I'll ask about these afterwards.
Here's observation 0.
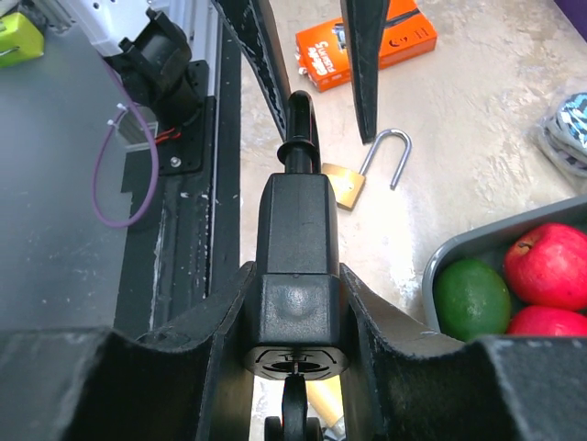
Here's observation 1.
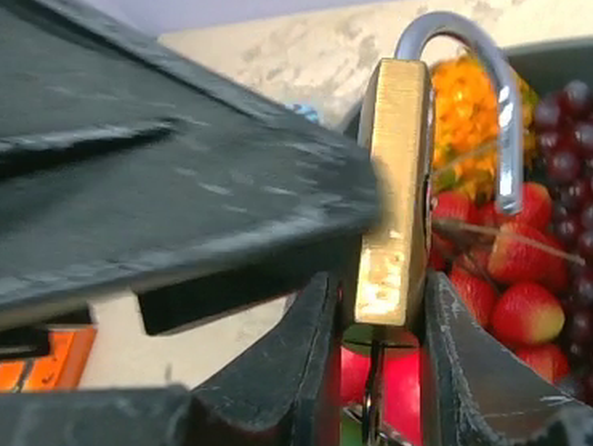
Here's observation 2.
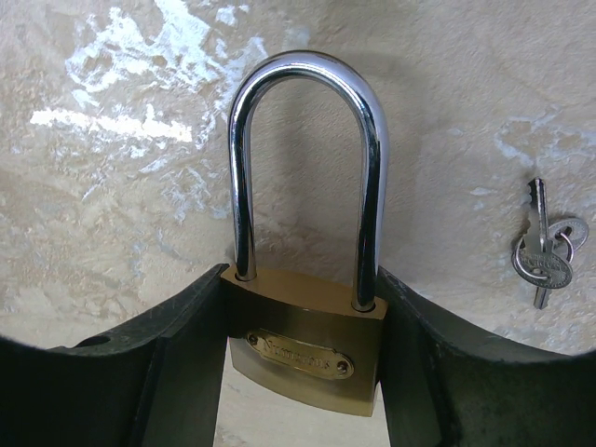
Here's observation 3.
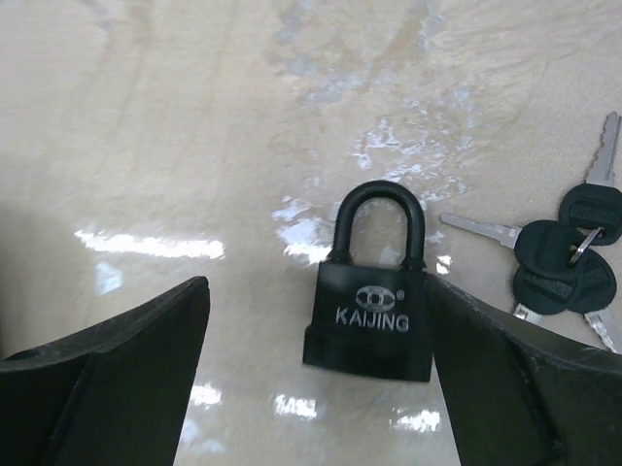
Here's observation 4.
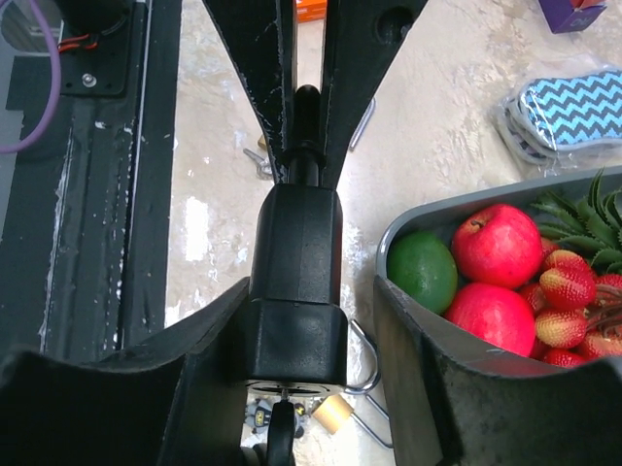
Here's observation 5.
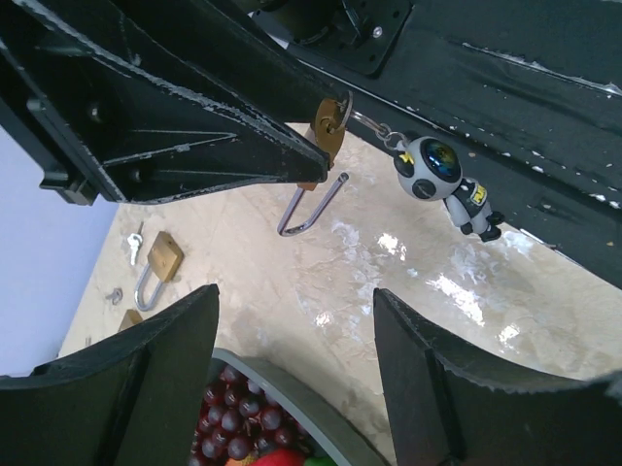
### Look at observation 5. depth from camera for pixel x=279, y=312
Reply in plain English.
Pixel x=279, y=312 sits about 15.4 inches away.

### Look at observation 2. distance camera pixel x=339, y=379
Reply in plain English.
Close to 4.6 inches.

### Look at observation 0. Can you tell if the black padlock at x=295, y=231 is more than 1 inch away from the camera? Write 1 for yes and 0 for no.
1

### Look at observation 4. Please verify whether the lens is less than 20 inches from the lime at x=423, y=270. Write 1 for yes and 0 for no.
1

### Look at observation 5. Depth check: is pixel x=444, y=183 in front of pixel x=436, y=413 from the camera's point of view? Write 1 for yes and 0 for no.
0

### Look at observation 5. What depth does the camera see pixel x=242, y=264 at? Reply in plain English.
16.9 inches, roughly.

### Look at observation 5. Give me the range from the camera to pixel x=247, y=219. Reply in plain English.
17.0 inches, roughly.

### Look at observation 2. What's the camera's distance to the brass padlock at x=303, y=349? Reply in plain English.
The depth is 4.6 inches.

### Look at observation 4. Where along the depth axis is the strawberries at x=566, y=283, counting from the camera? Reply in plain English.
I'd say 11.9 inches.

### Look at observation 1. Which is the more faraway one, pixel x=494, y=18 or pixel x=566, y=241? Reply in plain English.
Pixel x=494, y=18 sits farther back.

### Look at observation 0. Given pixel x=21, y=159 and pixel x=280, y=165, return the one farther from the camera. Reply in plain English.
Pixel x=21, y=159, I'd say.

